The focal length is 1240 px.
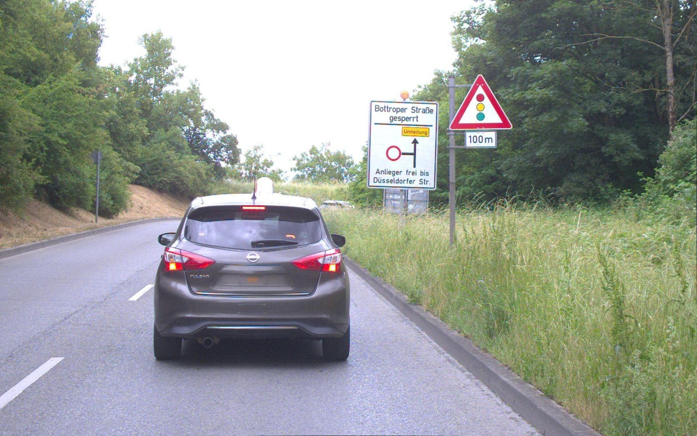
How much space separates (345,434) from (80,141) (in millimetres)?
32780

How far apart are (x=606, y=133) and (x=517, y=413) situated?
28221mm

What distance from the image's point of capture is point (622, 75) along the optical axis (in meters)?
35.4

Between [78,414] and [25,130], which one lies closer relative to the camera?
[78,414]

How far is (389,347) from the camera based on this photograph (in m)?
12.6

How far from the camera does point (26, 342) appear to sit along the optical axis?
1256cm

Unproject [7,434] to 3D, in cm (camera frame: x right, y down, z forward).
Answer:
(-216, 139, 791)

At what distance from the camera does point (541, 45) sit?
3689 centimetres

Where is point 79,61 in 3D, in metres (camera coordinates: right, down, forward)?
(-9.05, -5.13, 42.26)

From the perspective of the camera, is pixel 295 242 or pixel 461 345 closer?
pixel 295 242

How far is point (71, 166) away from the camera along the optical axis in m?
40.1

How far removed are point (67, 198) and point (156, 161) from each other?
28465 millimetres

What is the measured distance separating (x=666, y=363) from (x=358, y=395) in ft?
10.3

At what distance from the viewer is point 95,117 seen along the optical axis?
40.5m

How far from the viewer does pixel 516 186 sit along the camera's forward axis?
42458 millimetres

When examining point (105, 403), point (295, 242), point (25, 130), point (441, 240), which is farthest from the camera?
point (25, 130)

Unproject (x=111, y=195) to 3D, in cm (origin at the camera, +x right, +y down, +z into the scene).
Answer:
(-1014, -79, 5379)

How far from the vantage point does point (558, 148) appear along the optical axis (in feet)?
116

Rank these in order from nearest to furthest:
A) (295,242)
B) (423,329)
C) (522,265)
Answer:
(295,242), (522,265), (423,329)

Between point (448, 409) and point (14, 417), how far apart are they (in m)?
3.06

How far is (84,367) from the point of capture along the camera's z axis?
1096cm

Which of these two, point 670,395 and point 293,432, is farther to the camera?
point 293,432

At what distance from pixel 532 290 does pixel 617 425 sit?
393 cm
